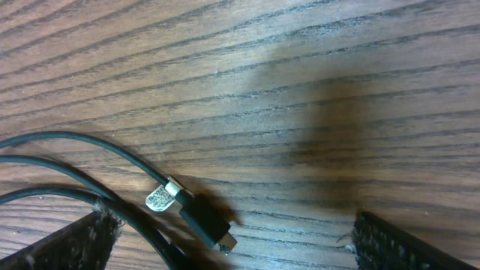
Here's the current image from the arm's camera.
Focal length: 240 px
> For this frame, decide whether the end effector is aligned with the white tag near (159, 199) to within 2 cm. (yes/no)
No
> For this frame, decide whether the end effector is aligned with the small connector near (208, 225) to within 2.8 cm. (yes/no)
Yes
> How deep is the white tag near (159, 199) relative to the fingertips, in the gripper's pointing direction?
2.1 cm
